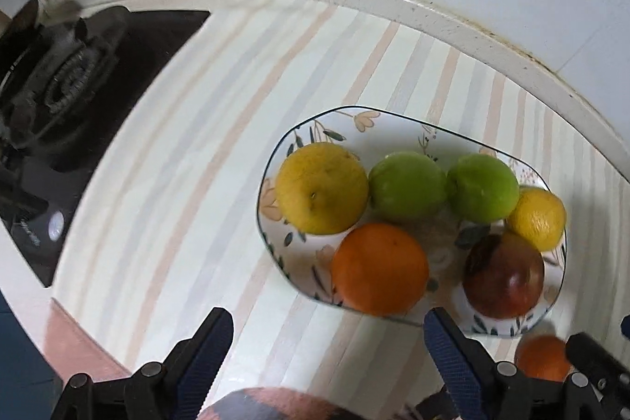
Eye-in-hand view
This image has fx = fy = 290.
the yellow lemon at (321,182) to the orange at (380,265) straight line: 58 mm
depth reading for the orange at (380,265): 162 mm
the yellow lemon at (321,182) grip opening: 57 mm
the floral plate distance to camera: 226 mm
